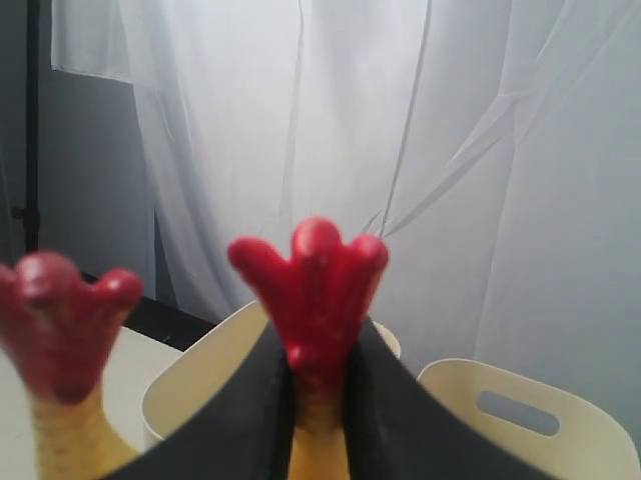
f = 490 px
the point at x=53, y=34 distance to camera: 98 centimetres.
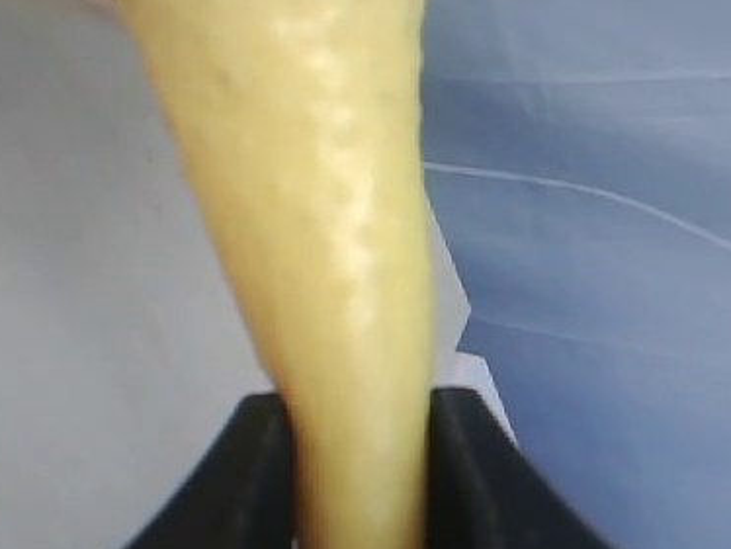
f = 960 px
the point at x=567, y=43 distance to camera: 62 centimetres.
